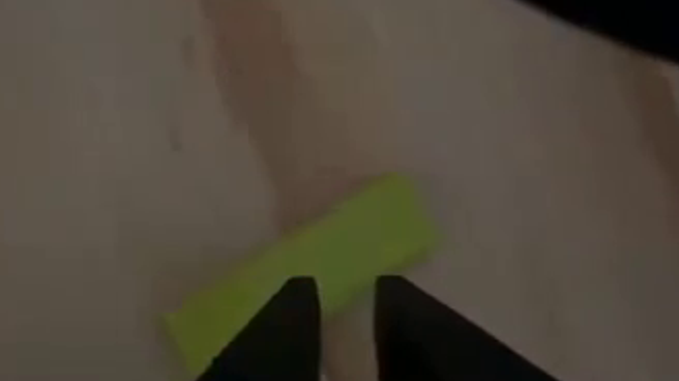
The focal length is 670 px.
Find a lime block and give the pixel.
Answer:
[299,266]

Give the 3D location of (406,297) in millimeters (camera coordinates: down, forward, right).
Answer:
(15, 96, 9)

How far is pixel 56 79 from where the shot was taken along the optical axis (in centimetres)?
18.4

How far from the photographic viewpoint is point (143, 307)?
0.181 m

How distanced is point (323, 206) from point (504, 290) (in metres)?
0.060

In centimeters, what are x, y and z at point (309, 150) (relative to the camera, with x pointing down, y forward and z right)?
(-1.2, 19.8, -0.9)

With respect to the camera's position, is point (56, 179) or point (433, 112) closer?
point (56, 179)

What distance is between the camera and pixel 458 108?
0.210 m

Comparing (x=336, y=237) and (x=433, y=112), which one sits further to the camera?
(x=433, y=112)

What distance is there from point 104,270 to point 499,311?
0.116 metres

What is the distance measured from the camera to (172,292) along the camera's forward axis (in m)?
0.183

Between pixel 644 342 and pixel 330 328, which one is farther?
pixel 644 342

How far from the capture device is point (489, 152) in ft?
0.691

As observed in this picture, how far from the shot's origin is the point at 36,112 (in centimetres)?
18.2

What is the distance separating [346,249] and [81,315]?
7.4 cm

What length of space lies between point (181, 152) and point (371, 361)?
0.081 meters

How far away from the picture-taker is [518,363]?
0.248 ft

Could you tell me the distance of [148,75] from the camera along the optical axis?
19.0cm
